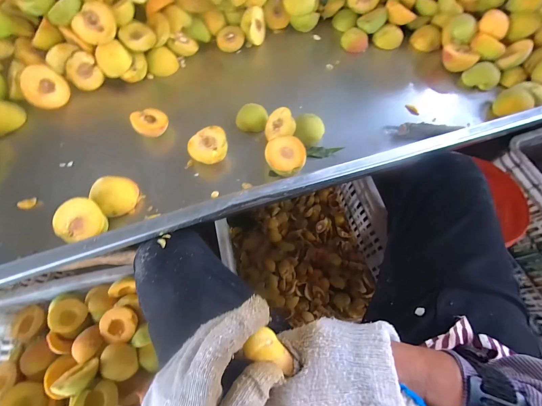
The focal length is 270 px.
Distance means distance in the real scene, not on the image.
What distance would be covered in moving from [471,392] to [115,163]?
2.061ft

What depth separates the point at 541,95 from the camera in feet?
1.610

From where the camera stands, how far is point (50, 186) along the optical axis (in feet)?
1.633

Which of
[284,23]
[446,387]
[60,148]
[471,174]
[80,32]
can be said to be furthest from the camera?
[284,23]

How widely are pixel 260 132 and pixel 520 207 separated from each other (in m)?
0.654

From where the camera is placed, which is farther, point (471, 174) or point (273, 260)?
point (273, 260)

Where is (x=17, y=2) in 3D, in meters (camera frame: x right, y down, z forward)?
(-0.407, -0.322, 0.426)

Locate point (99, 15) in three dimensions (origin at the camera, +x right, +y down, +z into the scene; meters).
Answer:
(-0.287, -0.315, 0.445)

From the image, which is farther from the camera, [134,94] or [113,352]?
[134,94]

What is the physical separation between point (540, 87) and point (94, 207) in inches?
31.34

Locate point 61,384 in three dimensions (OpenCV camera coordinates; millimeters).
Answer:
(-311, 271, 395)

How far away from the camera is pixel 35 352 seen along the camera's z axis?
0.480 meters

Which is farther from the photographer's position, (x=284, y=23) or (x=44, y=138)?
(x=284, y=23)

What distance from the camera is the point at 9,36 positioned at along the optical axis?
1.488 ft

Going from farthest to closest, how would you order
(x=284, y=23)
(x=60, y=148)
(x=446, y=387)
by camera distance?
(x=284, y=23) → (x=60, y=148) → (x=446, y=387)

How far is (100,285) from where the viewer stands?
1.624 ft

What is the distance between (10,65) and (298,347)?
65.5 centimetres

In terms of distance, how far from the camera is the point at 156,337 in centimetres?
32.3

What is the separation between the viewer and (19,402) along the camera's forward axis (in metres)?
0.431

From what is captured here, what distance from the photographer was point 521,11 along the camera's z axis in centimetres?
52.3

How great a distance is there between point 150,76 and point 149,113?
127 mm

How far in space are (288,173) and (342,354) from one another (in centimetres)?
27.2

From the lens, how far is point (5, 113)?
453 millimetres
